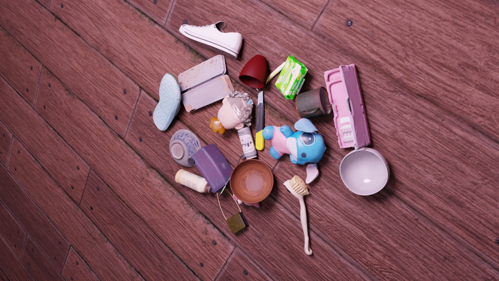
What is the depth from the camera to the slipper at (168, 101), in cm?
135.1
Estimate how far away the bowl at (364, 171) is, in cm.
101.5
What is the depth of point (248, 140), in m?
1.20
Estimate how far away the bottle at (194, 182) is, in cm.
136.6
